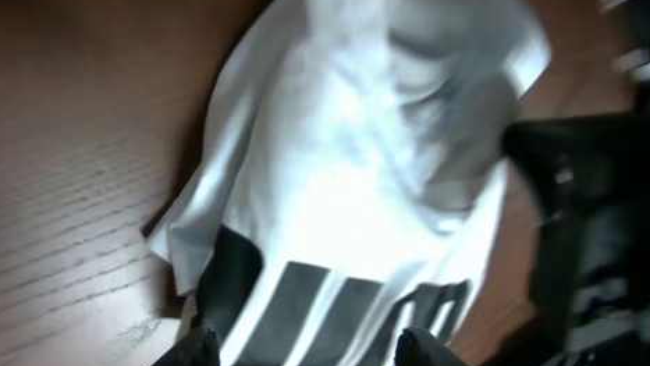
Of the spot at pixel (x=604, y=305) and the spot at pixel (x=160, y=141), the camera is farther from the spot at pixel (x=160, y=141).
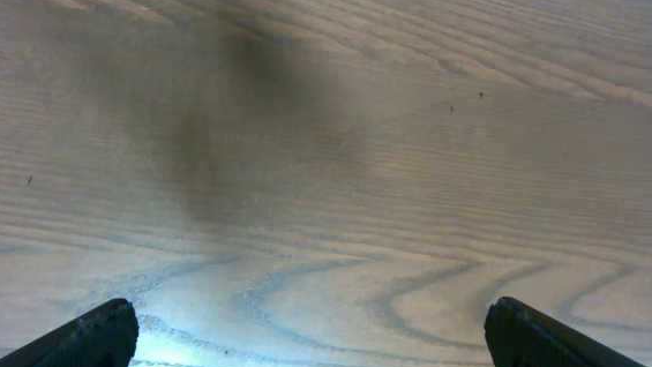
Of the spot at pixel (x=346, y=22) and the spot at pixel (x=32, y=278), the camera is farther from the spot at pixel (x=346, y=22).
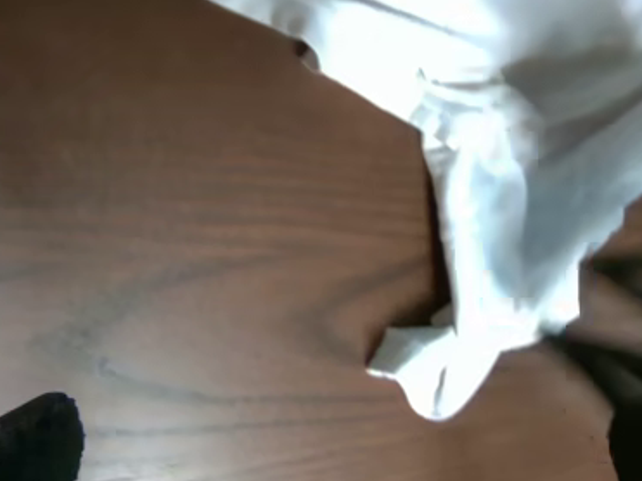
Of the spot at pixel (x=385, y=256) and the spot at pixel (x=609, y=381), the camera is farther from the spot at pixel (x=385, y=256).
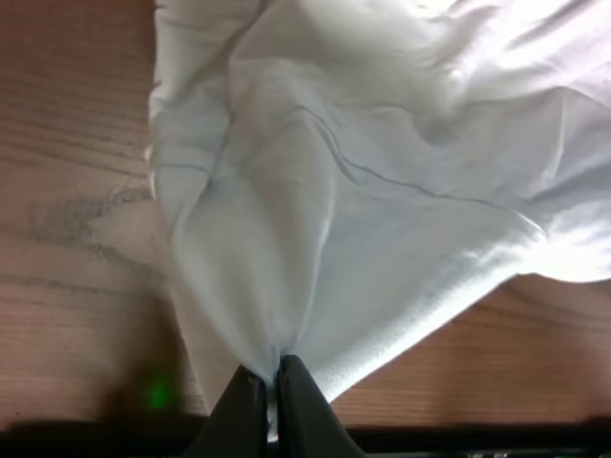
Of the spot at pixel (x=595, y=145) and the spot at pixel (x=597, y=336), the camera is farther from the spot at pixel (x=597, y=336).
